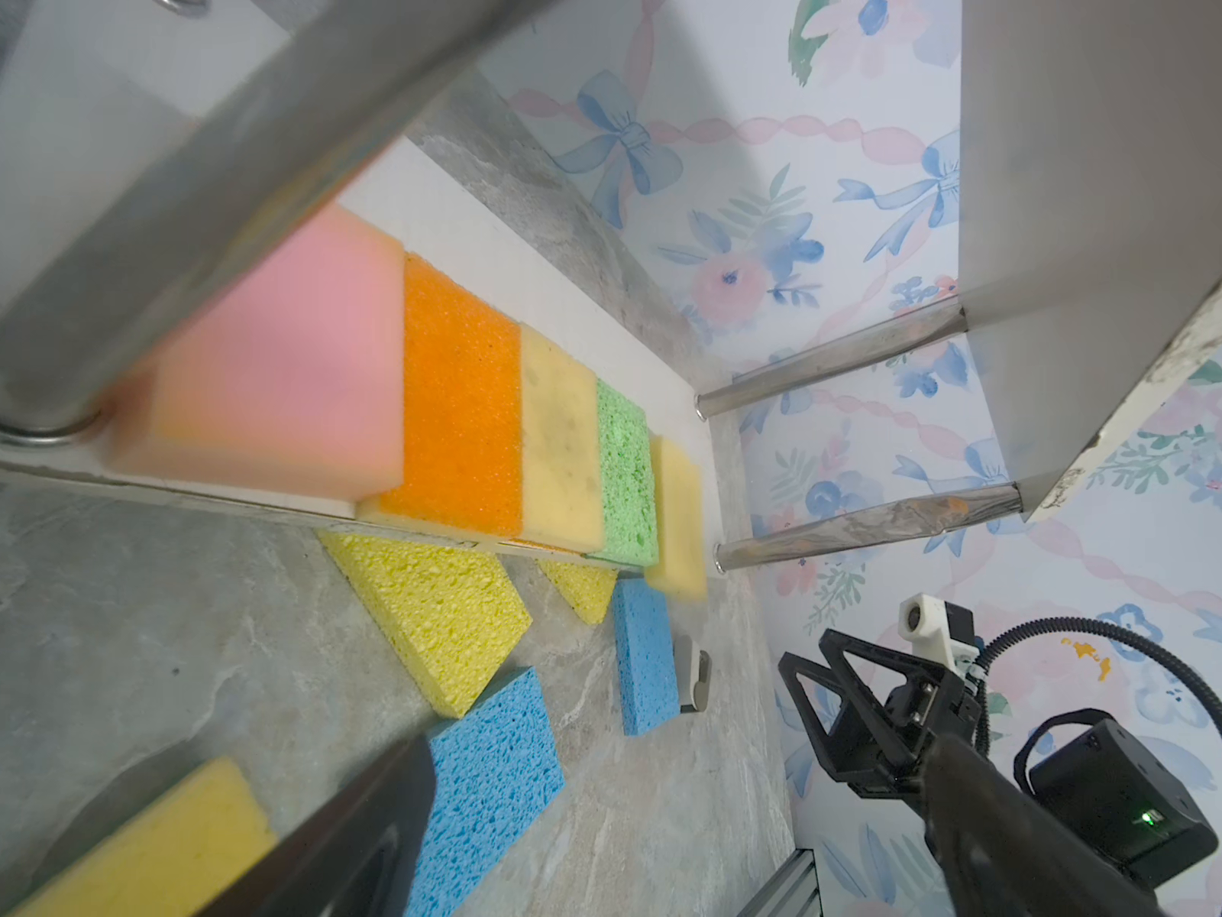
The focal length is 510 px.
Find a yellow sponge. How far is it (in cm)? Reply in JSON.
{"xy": [442, 600], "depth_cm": 28.3}
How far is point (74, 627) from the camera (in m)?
0.173
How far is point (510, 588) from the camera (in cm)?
32.8
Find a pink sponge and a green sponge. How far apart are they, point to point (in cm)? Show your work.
Pink sponge: pixel (264, 403), depth ≈ 15.4 cm
Green sponge: pixel (631, 529), depth ≈ 34.5 cm
Gap across the image ≈ 10.9 cm
Depth gap = 34.5 - 15.4 = 19.1 cm
Distance = √(gap across the image² + depth gap²) = √(10.9² + 19.1²) = 22.0 cm
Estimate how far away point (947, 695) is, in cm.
32.1
